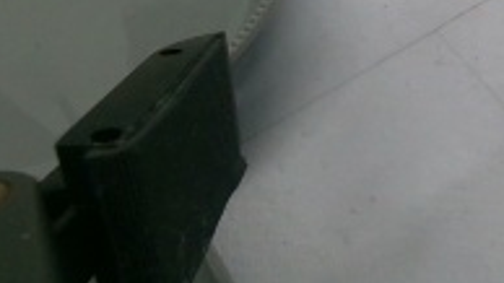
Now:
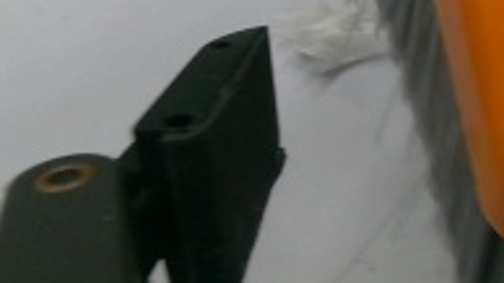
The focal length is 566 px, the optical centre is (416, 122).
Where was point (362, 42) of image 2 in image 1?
out of view
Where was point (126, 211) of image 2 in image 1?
on the gripper
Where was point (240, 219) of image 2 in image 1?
on the gripper
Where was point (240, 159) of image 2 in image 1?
on the gripper
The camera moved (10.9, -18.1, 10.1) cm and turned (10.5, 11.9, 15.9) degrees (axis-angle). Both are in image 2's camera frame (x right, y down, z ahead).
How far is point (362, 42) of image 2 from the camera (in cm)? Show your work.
In image 1: out of view, so can't triangulate
Estimated depth ~ 26.2 cm
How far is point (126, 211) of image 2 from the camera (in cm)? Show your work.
In image 1: it moves with the camera, so can't triangulate
Estimated depth ~ 7.1 cm
